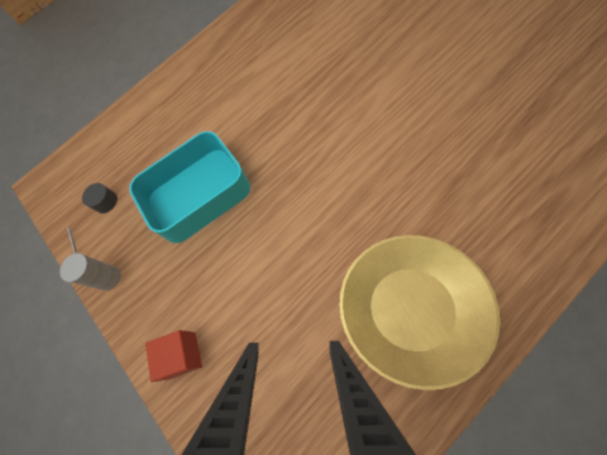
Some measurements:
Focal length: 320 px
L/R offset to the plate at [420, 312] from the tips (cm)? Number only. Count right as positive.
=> 14
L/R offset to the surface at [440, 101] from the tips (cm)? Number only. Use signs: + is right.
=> 20
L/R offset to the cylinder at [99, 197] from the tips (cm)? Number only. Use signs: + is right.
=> -27
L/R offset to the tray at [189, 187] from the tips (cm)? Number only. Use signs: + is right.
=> -14
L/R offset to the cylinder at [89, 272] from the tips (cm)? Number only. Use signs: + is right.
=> -24
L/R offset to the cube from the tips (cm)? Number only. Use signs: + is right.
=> -12
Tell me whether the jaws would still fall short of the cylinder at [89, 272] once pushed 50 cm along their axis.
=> Nope
